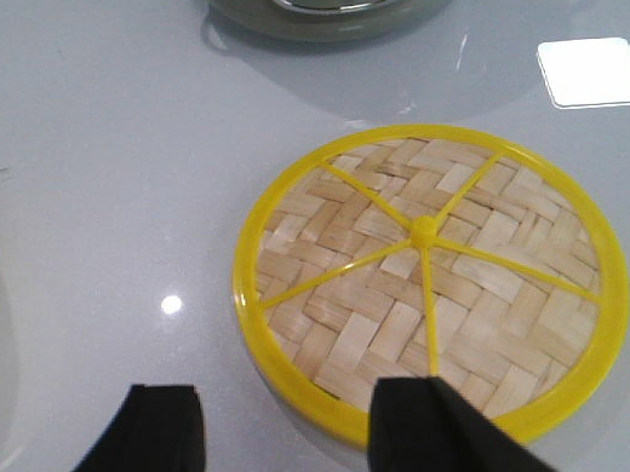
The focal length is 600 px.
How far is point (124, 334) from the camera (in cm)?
36.1
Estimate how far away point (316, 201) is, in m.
0.37
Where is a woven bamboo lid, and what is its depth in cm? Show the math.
Position in the image: (412, 249)
Edge pixels: (234, 291), (625, 277)
Apparent span = sqrt((625 - 234)**2 + (291 - 277)**2) = 391 px
Physical span ~ 21.6 cm
Depth = focal length * physical span / apparent span = 600 * 21.6 / 391 = 33.1 cm
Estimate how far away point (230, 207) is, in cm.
40.8
